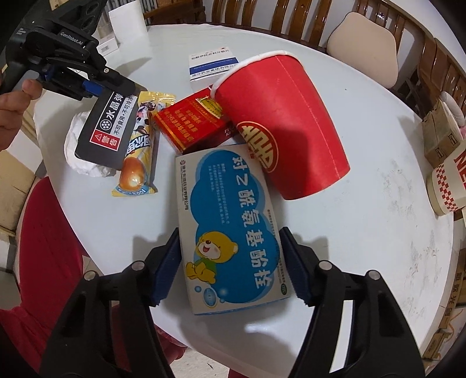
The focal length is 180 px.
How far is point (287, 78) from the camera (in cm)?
8.0
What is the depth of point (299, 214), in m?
0.130
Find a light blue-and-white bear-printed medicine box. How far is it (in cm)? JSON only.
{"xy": [233, 230], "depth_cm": 10.1}
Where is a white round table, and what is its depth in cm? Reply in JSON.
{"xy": [364, 233], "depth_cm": 12.0}
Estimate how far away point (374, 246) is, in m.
0.115
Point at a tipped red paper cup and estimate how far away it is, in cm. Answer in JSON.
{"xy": [280, 127], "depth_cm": 8.6}
